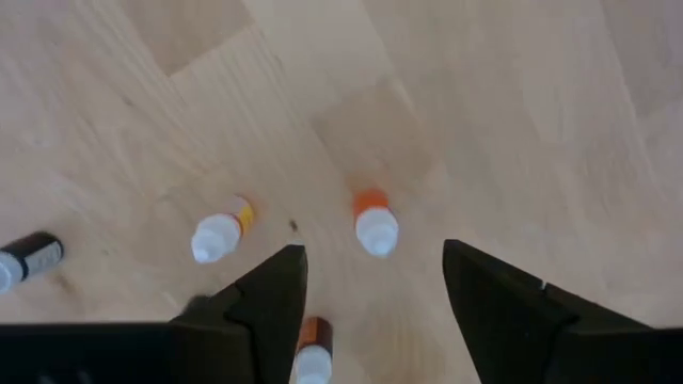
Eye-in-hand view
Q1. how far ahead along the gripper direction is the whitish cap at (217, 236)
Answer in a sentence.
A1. The gripper's remaining advance to be level with the whitish cap at (217, 236) is 3.0 centimeters.

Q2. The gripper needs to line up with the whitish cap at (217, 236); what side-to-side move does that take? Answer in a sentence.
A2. The arm's lateral step to align the jaws with the whitish cap at (217, 236) is 6.2 centimeters to the left.

